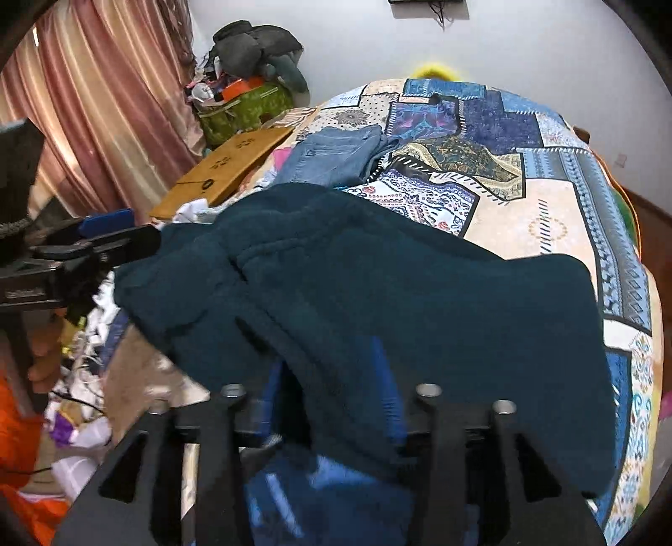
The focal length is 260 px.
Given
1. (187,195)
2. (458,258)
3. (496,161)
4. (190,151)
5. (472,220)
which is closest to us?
(458,258)

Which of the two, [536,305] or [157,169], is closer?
[536,305]

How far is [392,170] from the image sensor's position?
13.89 inches

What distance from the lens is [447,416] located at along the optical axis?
2.34 inches

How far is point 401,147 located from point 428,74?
1.197 m

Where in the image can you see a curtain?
[97,109]

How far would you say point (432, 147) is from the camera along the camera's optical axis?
371 millimetres

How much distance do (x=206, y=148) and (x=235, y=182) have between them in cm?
131.3

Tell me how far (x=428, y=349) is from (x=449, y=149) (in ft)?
1.249

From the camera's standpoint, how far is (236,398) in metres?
0.071

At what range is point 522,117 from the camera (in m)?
0.390

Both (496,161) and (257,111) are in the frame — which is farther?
(257,111)

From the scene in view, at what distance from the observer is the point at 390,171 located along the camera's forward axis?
35.5cm

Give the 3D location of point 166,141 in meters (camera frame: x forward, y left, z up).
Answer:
(1.321, 1.083, 0.924)

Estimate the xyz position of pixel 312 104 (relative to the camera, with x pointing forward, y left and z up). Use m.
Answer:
(1.553, 0.109, 1.242)

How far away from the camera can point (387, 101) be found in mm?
607

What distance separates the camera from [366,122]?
0.616 m

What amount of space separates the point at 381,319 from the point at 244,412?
0.094 metres
